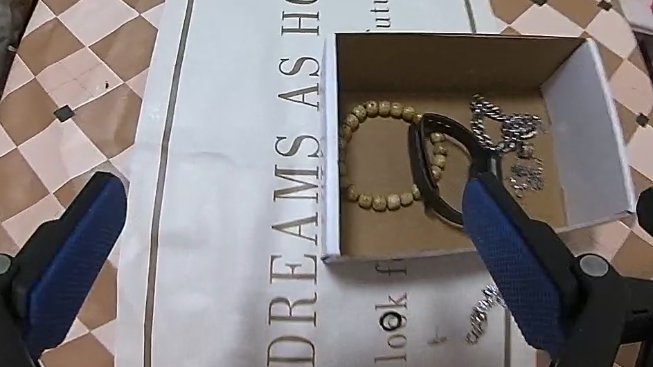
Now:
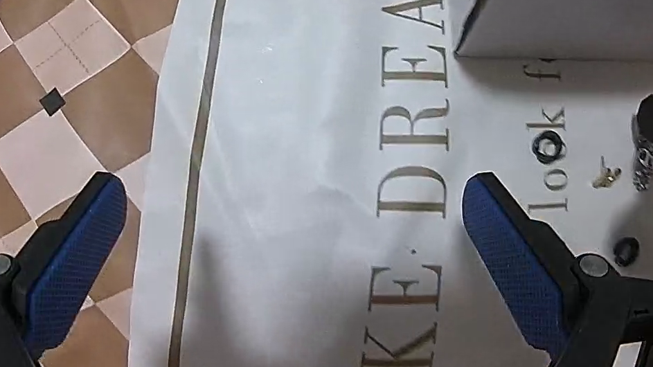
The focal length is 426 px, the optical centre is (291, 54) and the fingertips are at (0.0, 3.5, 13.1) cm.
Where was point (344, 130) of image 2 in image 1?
[244, 314]
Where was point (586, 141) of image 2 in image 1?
[424, 315]
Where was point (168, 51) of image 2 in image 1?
[122, 252]
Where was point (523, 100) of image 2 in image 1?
[374, 289]
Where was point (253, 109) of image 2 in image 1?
[182, 294]
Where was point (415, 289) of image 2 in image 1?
out of view
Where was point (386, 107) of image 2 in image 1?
[273, 298]
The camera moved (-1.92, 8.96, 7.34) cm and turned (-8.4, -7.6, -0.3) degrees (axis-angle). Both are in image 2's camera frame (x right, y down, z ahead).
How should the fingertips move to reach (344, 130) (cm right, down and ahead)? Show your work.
Match in image 1: (244, 314)
Lens distortion: too large to triangulate
Depth by eye ≈ 16.7 cm
Right of the camera = (x - centre x) × depth / focal length = (344 - 291) × 16.7 / 426 = 2.1 cm
Down from the camera = (y - centre y) × depth / focal length = (130 - 54) × 16.7 / 426 = 3.0 cm
From the fingertips = (right, down, depth) - fingertips = (2.1, 3.0, 16.7) - (0.0, 3.5, 13.1) = (2.1, -0.5, 3.6) cm
Between the fingers? no
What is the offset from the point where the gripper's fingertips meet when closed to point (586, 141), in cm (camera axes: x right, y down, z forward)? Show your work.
Match in image 1: (424, 315)
Lens distortion: too large to triangulate
Depth by eye ≈ 15.0 cm
Right of the camera ≈ 12.9 cm
Down from the camera ≈ 3.8 cm
From the fingertips = (right, down, depth) - fingertips = (12.9, 3.8, 15.0) - (0.0, 3.5, 13.1) = (12.9, 0.3, 1.9) cm
Between the fingers? no
